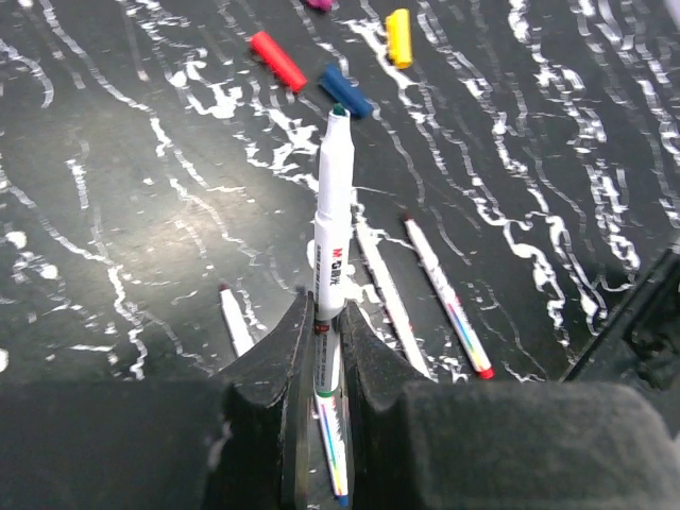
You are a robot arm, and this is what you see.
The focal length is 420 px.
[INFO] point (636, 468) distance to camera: 3 centimeters
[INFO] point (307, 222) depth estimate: 27 centimeters
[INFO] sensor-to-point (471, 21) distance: 35 centimeters
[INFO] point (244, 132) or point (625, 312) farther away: point (625, 312)
